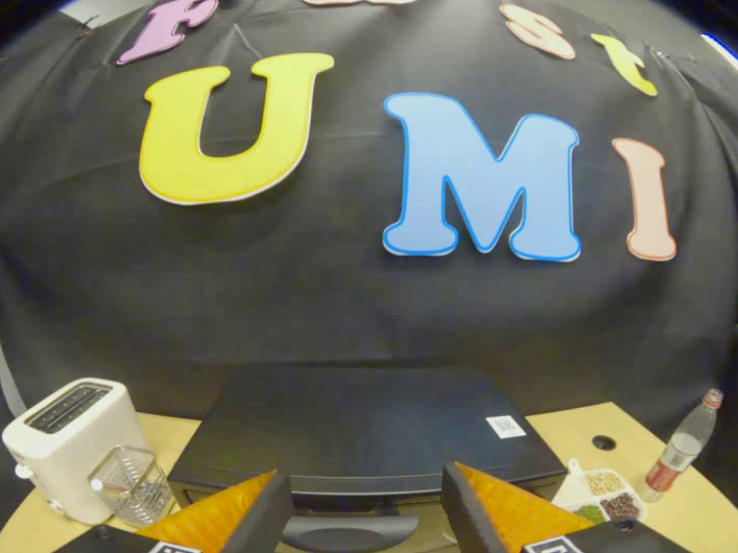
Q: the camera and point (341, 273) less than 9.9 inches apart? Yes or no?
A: No.
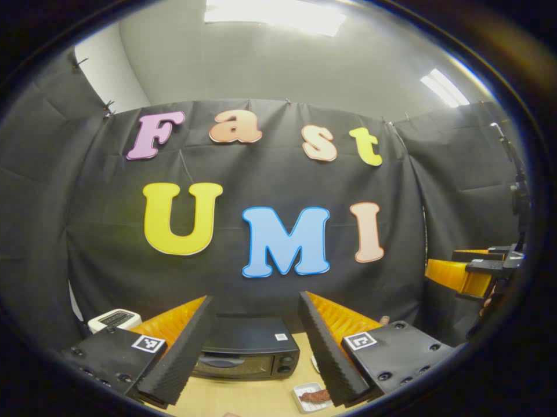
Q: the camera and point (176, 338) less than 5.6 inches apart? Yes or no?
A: Yes.
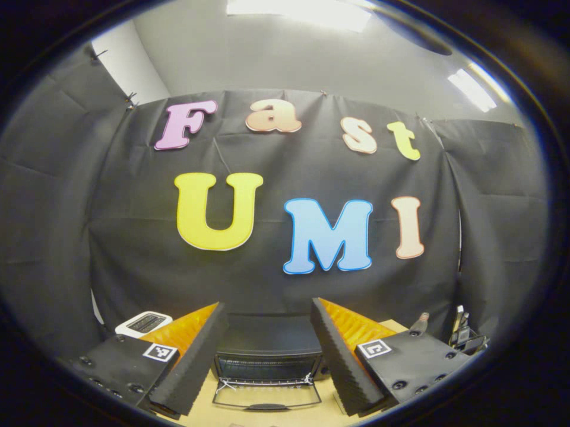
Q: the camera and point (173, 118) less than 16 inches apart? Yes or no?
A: No.
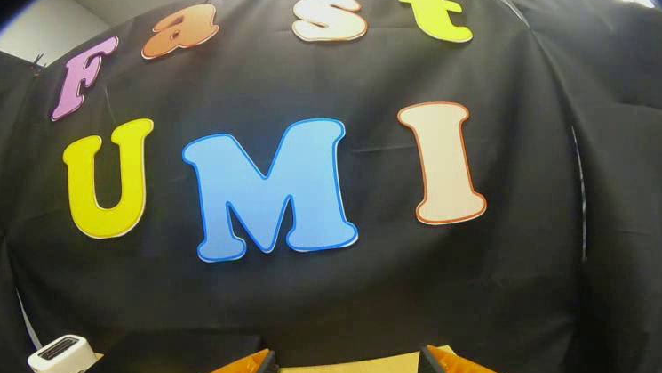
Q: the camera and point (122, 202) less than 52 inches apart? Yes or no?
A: Yes.
